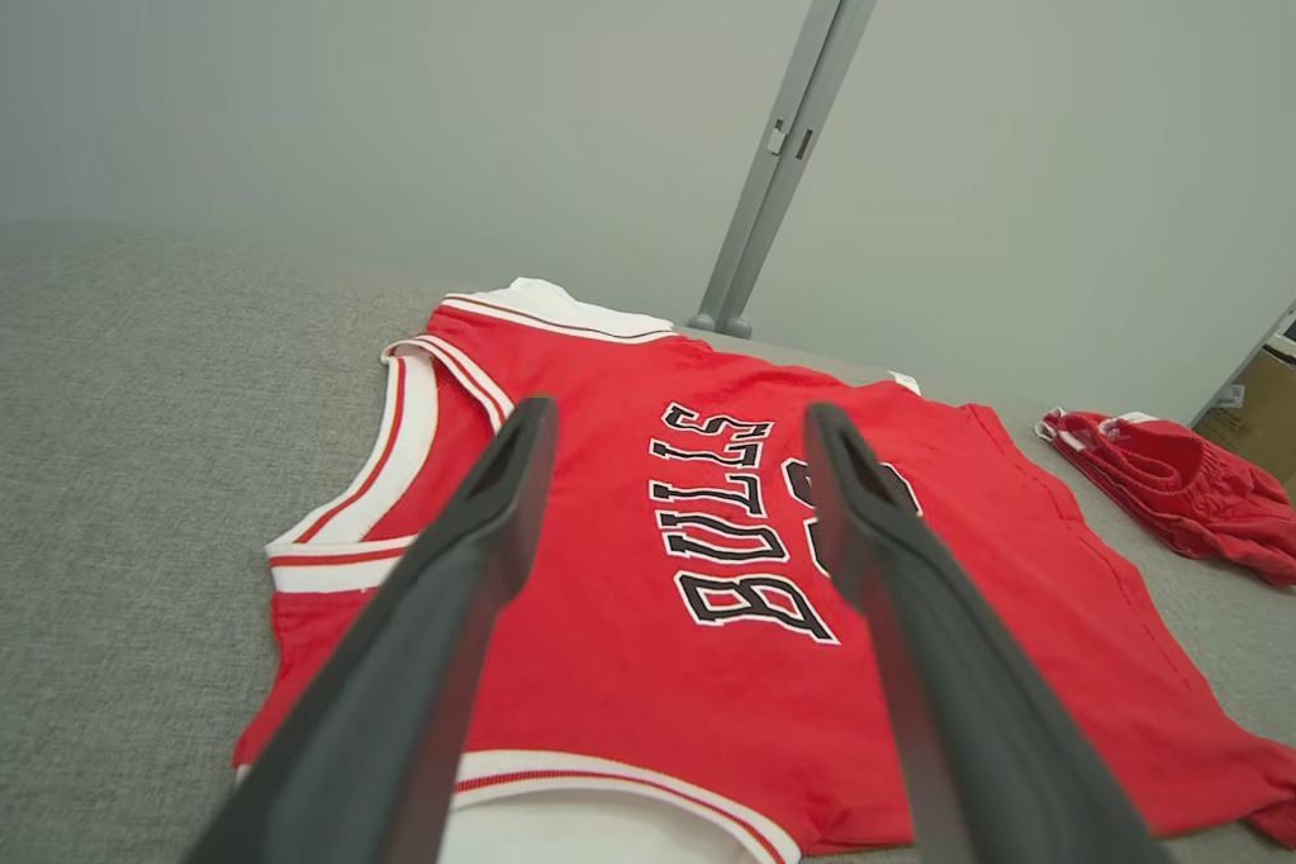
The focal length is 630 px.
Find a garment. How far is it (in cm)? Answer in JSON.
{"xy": [680, 691], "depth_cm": 21.4}
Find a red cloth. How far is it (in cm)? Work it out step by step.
Pixel: (1194, 492)
Edges: (1163, 540), (1213, 445)
Size in the image = √((1213 − 1163)² + (540 − 445)²) = 107 px
True size ≈ 7.3 cm
Depth = focal length × true size / size in the image = 630 × 7.3 / 107 = 43.0 cm
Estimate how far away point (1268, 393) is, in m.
1.03
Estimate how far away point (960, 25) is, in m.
0.64
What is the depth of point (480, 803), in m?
0.16
